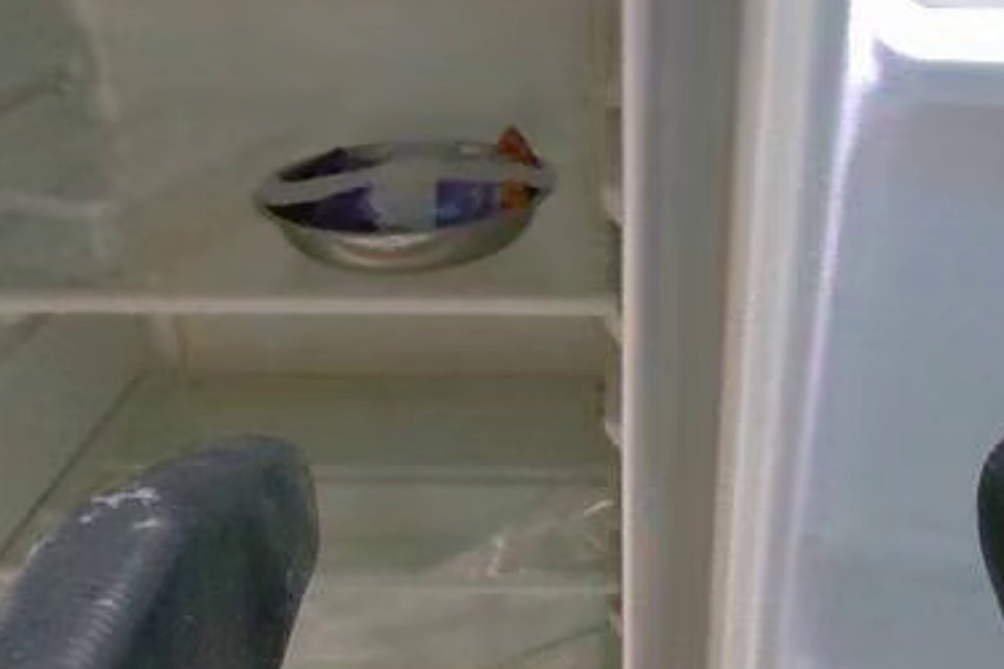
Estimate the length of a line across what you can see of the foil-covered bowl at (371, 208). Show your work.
Physical size ≈ 14.5 cm
Opposite edges: (270, 220), (552, 188)
Size in pixels = √((552 - 270)² + (220 - 188)²) = 284 px
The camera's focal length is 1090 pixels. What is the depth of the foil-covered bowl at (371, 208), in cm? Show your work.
Depth = focal length · physical size / size in pixels = 1090 · 14.5 / 284 = 55.7 cm
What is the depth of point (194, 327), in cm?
80.9
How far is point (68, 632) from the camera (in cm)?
6.3
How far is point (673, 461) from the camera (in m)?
0.409
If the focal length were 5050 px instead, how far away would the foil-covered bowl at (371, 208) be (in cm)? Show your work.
Depth = focal length · physical size / size in pixels = 5050 · 14.5 / 284 = 257.8 cm
